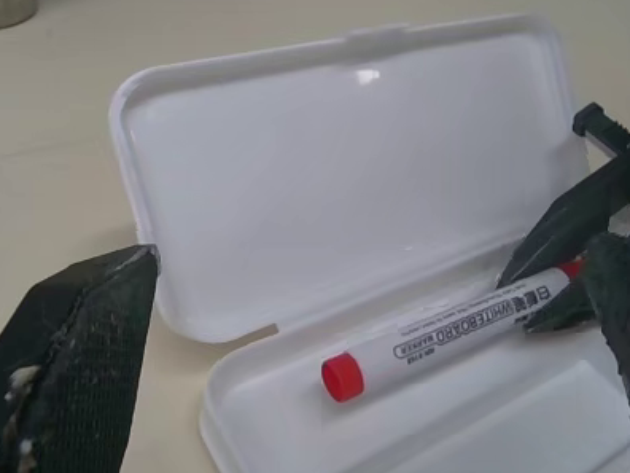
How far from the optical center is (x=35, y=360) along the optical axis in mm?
65

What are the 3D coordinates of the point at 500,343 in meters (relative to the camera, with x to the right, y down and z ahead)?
(0.070, 0.040, 0.240)

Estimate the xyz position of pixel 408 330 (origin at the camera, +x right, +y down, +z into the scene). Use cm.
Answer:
(3.2, 3.2, 21.7)

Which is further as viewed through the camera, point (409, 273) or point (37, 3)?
point (37, 3)

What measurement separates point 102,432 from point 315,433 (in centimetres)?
13.9

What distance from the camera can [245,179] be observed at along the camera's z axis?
0.713ft

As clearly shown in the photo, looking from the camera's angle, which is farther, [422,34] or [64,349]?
[422,34]

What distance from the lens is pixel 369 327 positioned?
0.785ft

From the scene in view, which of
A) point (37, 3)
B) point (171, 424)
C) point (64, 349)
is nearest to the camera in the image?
point (64, 349)

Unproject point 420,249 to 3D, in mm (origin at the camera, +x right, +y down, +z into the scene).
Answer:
(43, 5, 257)

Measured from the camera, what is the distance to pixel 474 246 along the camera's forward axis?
26.5 centimetres

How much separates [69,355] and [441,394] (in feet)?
0.58

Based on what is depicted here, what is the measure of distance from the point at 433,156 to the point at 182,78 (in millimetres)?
104

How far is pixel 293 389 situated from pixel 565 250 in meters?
0.11

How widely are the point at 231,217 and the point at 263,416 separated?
67 mm

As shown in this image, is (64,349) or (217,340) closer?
(64,349)

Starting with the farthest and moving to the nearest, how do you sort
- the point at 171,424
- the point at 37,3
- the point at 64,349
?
the point at 37,3
the point at 171,424
the point at 64,349

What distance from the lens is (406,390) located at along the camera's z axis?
223 mm

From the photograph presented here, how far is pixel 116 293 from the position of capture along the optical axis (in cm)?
8.4

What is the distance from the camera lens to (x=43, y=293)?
7.6 centimetres

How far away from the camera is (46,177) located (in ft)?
0.97

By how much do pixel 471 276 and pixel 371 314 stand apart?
0.05 m

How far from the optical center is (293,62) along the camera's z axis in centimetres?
21.8
